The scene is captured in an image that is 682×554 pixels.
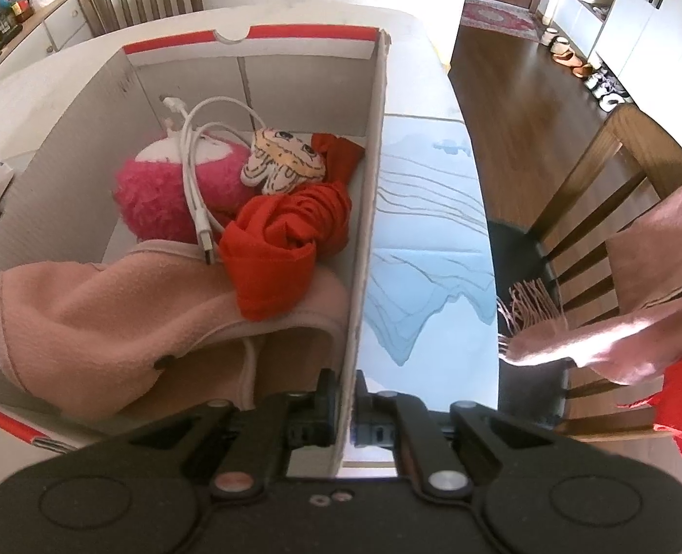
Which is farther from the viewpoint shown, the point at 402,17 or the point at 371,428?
the point at 402,17

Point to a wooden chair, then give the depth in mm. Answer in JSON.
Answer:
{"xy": [576, 182], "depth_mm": 494}

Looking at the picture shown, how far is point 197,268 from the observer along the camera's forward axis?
6.50 inches

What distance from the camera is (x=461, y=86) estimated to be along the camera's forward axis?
146.1cm

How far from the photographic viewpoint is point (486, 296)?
237 millimetres

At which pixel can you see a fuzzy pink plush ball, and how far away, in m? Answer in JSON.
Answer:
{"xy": [156, 193], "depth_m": 0.178}

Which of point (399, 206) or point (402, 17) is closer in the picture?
point (399, 206)

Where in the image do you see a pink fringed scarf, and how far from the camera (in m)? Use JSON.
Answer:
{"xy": [643, 319], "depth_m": 0.320}

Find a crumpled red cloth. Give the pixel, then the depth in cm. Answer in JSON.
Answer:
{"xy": [282, 247], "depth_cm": 15.4}

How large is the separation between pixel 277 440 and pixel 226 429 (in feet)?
0.053

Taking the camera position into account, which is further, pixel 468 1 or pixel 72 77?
pixel 468 1

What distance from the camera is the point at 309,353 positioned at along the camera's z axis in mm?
179

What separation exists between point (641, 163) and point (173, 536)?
1.900ft

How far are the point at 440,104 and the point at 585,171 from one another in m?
0.326

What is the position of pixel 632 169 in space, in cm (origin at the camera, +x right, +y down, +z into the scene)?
(143.9, -55.3, 131.4)

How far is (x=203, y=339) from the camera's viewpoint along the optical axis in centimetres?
15.8

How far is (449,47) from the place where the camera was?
1100 millimetres

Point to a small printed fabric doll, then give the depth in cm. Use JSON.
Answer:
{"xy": [284, 159], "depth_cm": 20.8}

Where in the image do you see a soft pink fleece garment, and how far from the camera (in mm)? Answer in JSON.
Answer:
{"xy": [97, 315], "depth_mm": 140}

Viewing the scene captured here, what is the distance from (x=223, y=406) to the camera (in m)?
0.082

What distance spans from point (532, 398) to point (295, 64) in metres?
0.554

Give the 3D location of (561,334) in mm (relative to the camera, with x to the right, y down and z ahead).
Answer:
(309, 78, 437)

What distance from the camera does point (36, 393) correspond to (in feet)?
0.403
